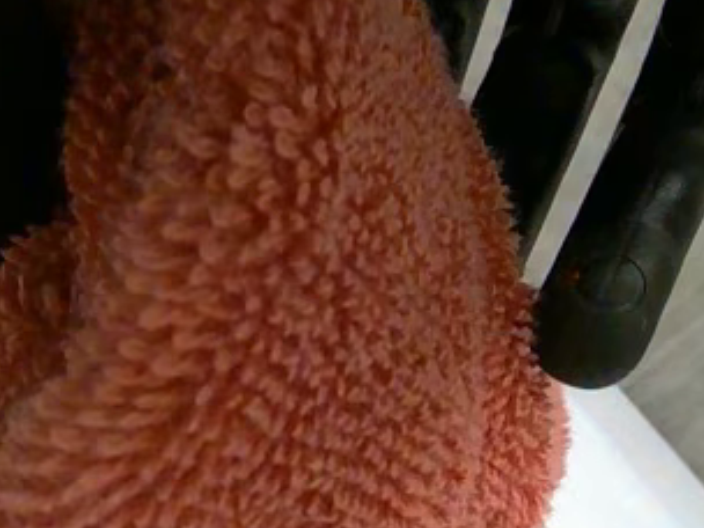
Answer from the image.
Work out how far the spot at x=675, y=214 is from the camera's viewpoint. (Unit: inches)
Approx. 5 in

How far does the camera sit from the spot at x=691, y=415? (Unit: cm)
Approx. 60 cm

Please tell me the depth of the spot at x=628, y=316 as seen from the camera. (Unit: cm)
Approx. 11 cm

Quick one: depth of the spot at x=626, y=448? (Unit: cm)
Approx. 48 cm

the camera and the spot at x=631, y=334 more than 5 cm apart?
Yes

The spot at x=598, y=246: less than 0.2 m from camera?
Yes

